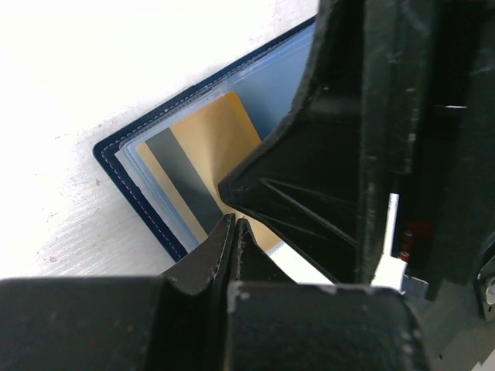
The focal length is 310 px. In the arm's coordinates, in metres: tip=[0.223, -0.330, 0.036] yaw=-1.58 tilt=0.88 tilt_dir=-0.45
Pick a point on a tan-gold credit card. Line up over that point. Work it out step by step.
Tan-gold credit card: at (189, 156)
Where the gripper would land: (219, 215)
Offset right in the image ≈ -0.020 m
Offset up in the image ≈ 0.033 m
Image right, in the arm's axes = (cos(yaw), sin(yaw)) = (cos(-1.58), sin(-1.58)) = (-0.009, -1.000)
Image up, in the arm's axes = (-sin(yaw), cos(yaw)) = (1.000, -0.009)
Move = offset right × image right + offset up × image up = -0.020 × (-0.009, -1.000) + 0.033 × (1.000, -0.009) = (0.033, 0.020) m
Target = tip + move = (0.223, -0.330) + (0.033, 0.020) = (0.256, -0.310) m
Length of the move = √(0.033² + 0.020²) = 0.039 m
Lined up before moving (within 0.02 m)? 0.039 ≥ 0.02, so no
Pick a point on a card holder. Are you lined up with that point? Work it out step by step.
Card holder: at (264, 79)
Where the gripper would land: (219, 215)
Offset right in the image ≈ 0.020 m
Offset up in the image ≈ 0.073 m
Image right, in the arm's axes = (cos(yaw), sin(yaw)) = (cos(-1.58), sin(-1.58)) = (-0.009, -1.000)
Image up, in the arm's axes = (-sin(yaw), cos(yaw)) = (1.000, -0.009)
Move = offset right × image right + offset up × image up = 0.020 × (-0.009, -1.000) + 0.073 × (1.000, -0.009) = (0.073, -0.021) m
Target = tip + move = (0.223, -0.330) + (0.073, -0.021) = (0.296, -0.351) m
Length of the move = √(0.073² + (-0.021)²) = 0.076 m
Lined up (within 0.02 m)? 0.076 ≥ 0.02, so no
